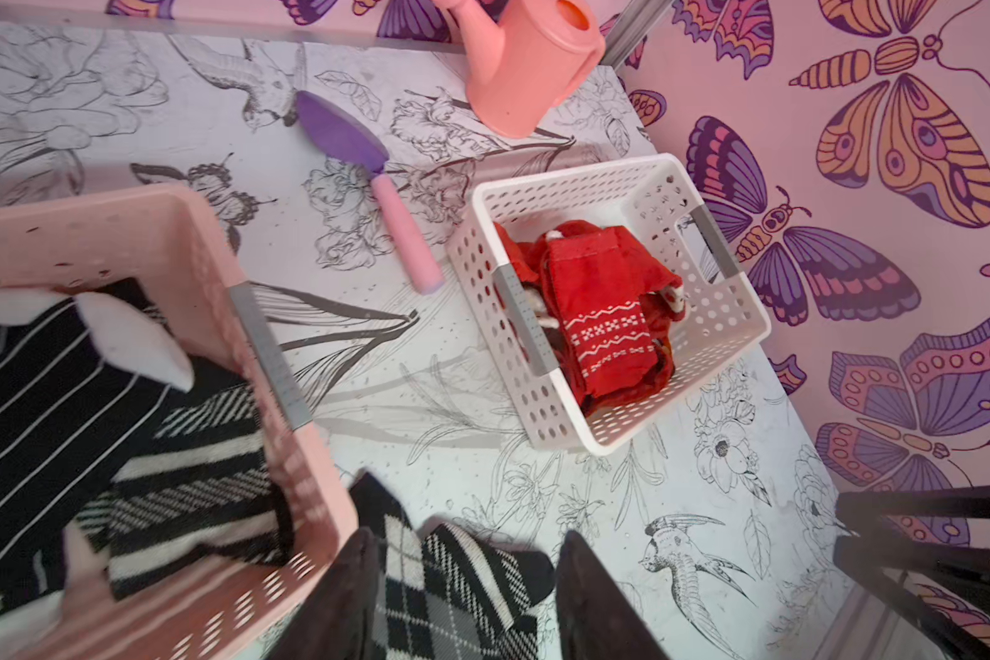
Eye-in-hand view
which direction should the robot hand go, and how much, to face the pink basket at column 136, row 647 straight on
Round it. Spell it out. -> Left seventeen centimetres, then down fifteen centimetres
